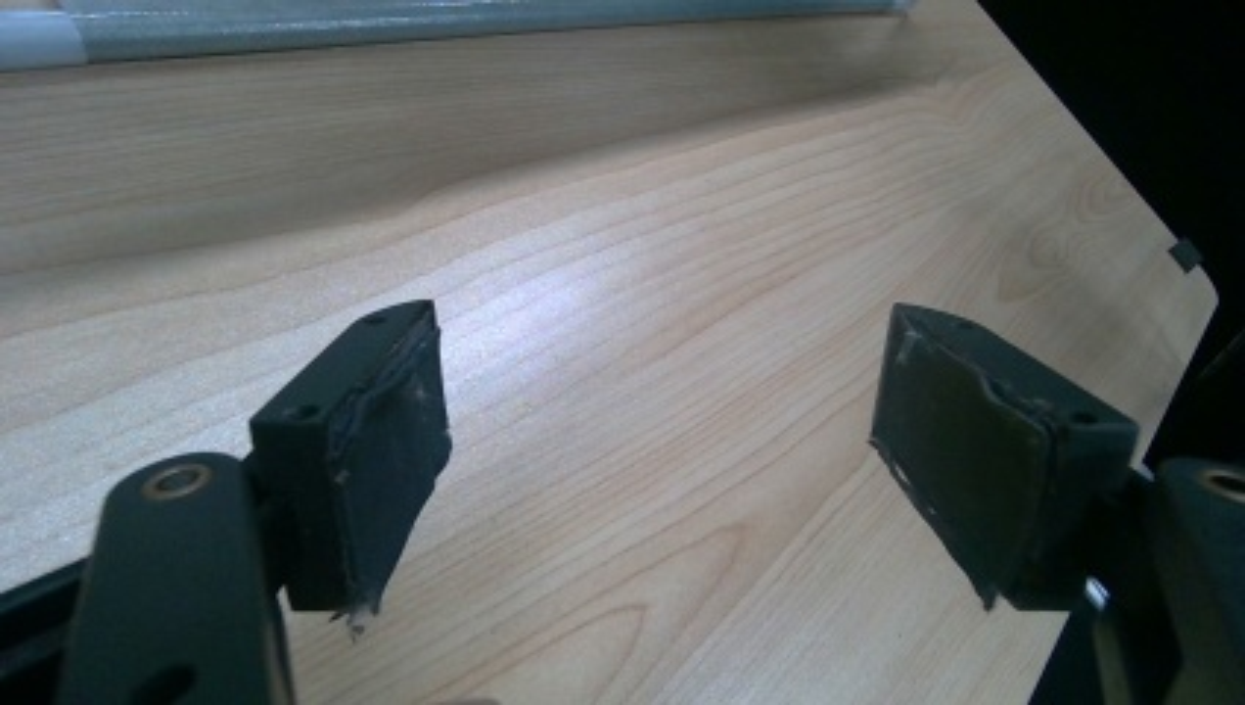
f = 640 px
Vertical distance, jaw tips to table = 7 cm
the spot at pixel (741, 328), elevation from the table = 0 cm
